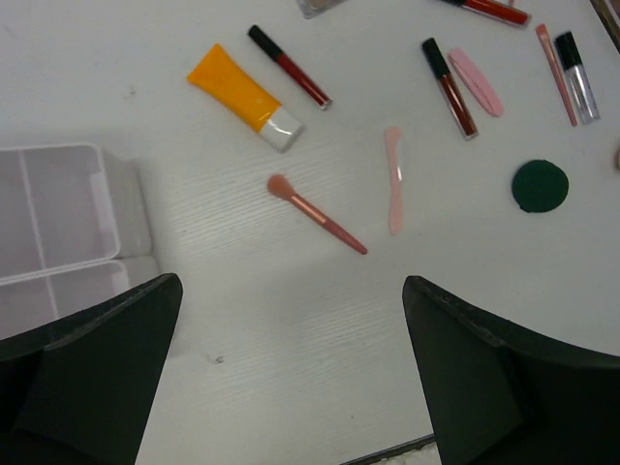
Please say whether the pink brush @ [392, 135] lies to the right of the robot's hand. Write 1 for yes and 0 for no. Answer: 1
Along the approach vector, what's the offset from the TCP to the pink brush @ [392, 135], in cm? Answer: 23.1 cm
